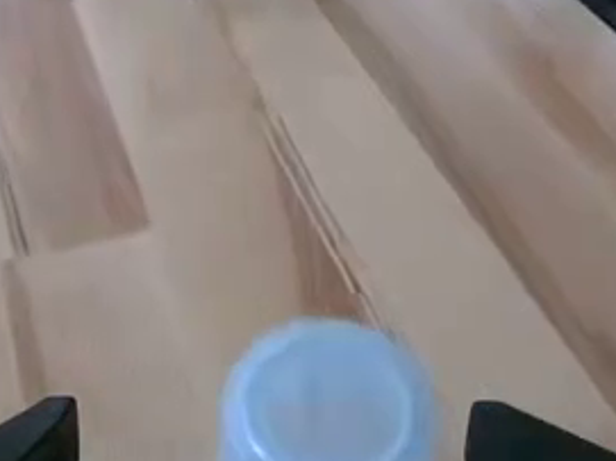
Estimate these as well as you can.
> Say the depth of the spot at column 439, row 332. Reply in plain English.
The depth is 190 millimeters.
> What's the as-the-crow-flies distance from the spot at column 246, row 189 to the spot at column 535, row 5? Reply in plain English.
roughly 147 millimeters
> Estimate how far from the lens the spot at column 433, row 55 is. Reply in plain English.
Its depth is about 273 millimeters.
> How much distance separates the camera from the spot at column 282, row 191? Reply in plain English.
222 millimeters.
